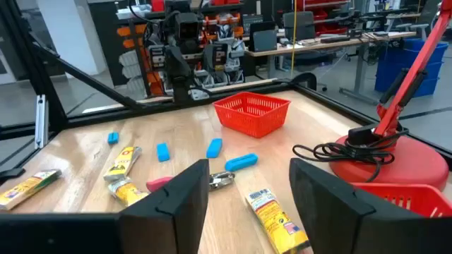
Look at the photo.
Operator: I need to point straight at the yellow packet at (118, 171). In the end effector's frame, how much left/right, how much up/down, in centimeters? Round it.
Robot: Move the gripper 20 centimeters left and 15 centimeters down.
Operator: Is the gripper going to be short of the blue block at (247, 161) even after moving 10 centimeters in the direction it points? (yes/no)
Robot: Yes.
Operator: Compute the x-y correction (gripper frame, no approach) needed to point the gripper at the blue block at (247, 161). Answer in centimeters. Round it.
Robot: The alignment correction needed for the blue block at (247, 161) in gripper coordinates is 2 centimeters right and 13 centimeters down.
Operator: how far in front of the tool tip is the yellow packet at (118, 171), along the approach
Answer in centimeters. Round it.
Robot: Roughly 25 centimeters ahead of the tips.
